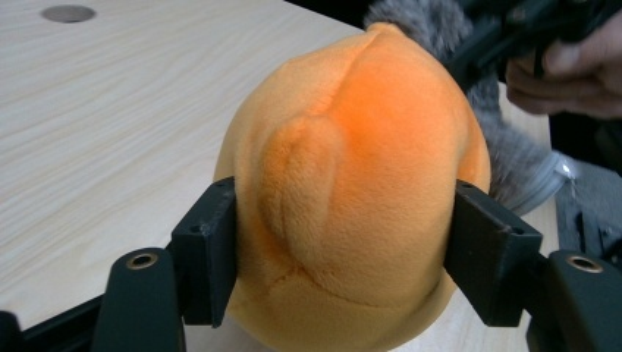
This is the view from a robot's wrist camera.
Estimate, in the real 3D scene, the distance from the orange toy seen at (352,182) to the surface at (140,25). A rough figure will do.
around 0.38 m
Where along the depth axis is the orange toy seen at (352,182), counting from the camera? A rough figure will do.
around 0.07 m
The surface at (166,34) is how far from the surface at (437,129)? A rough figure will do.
around 0.36 m
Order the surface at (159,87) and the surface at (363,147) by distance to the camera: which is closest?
the surface at (363,147)
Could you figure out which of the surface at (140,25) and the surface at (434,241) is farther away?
the surface at (140,25)
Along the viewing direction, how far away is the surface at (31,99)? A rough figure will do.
around 0.24 m
